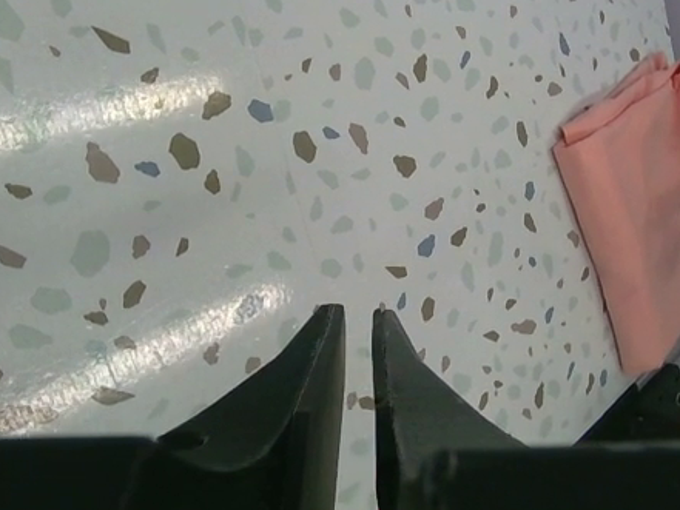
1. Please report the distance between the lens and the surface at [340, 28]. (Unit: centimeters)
35.8 centimeters.
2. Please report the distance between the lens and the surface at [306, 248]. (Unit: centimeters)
34.9 centimeters.
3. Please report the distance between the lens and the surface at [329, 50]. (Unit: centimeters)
35.5 centimeters.
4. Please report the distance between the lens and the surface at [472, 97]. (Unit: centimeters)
42.7 centimeters.
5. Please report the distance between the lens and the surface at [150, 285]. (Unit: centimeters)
29.9 centimeters.
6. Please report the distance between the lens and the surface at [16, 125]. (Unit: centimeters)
26.4 centimeters.
